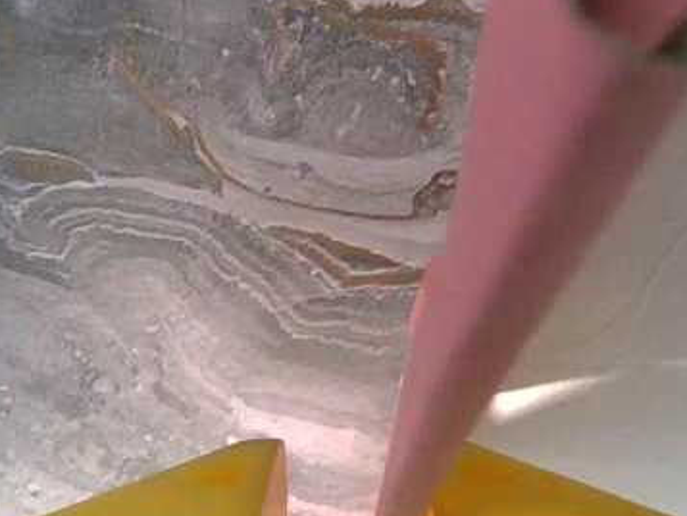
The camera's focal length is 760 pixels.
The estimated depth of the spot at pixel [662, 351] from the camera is 12.5 centimetres.
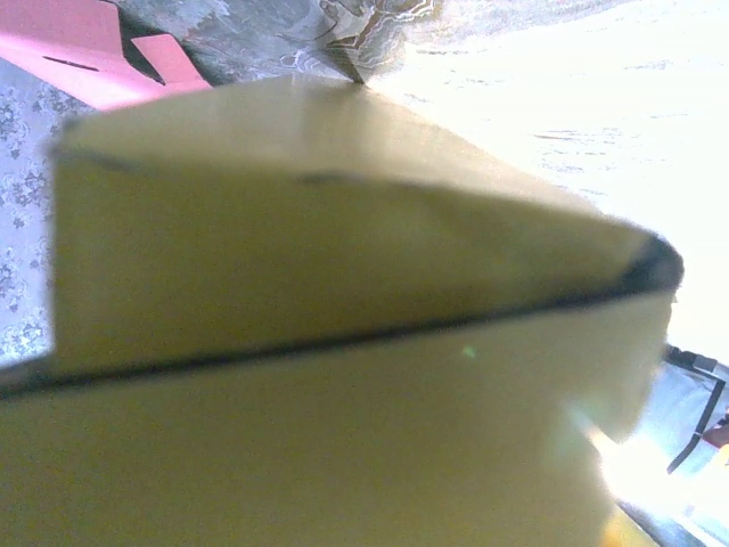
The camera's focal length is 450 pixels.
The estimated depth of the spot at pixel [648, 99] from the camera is 12.1 centimetres.
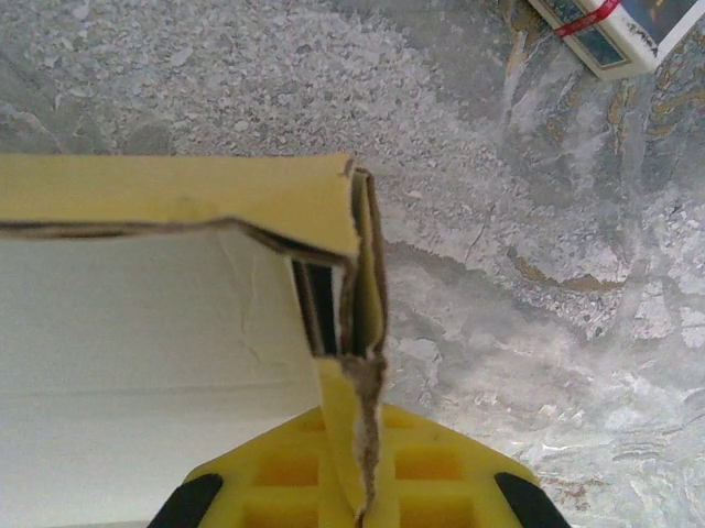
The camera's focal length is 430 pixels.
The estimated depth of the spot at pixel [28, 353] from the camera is 12.1 centimetres.
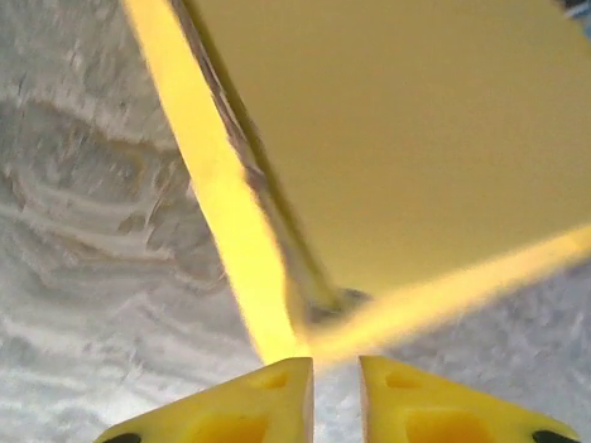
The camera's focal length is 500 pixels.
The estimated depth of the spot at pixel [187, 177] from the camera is 19.4 centimetres.
